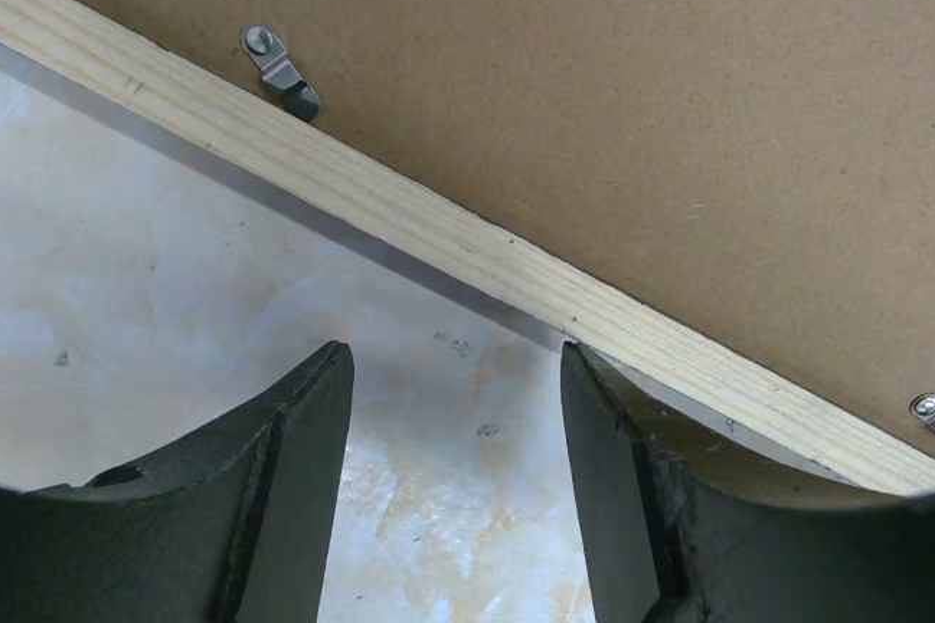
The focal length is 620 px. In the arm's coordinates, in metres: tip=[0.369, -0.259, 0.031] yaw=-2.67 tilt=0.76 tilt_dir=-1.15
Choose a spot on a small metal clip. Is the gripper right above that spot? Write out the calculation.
Small metal clip: at (298, 98)
Going straight down, the gripper lands at: (452, 346)
Error right in the image ≈ -0.036 m
Error up in the image ≈ 0.061 m
Image right, in the arm's axes = (cos(yaw), sin(yaw)) = (cos(-2.67), sin(-2.67)) = (-0.891, -0.454)
Image up, in the arm's axes = (-sin(yaw), cos(yaw)) = (0.454, -0.891)
Move = error right × image right + error up × image up = -0.036 × (-0.891, -0.454) + 0.061 × (0.454, -0.891) = (0.060, -0.038) m
New position = tip + move = (0.369, -0.259) + (0.060, -0.038) = (0.429, -0.297) m
Length of the move = √(0.060² + (-0.038)²) = 0.071 m
Lined up (within 0.02 m)? 0.071 ≥ 0.02, so no
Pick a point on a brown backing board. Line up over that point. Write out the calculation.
Brown backing board: at (739, 112)
Going straight down, the gripper lands at: (452, 346)
Error right in the image ≈ 0.069 m
Error up in the image ≈ 0.059 m
Image right, in the arm's axes = (cos(yaw), sin(yaw)) = (cos(-2.67), sin(-2.67)) = (-0.891, -0.454)
Image up, in the arm's axes = (-sin(yaw), cos(yaw)) = (0.454, -0.891)
Move = error right × image right + error up × image up = 0.069 × (-0.891, -0.454) + 0.059 × (0.454, -0.891) = (-0.035, -0.084) m
New position = tip + move = (0.369, -0.259) + (-0.035, -0.084) = (0.334, -0.343) m
Length of the move = √((-0.035)² + (-0.084)²) = 0.091 m
Lined up before the move (within 0.02 m)? 0.091 ≥ 0.02, so no
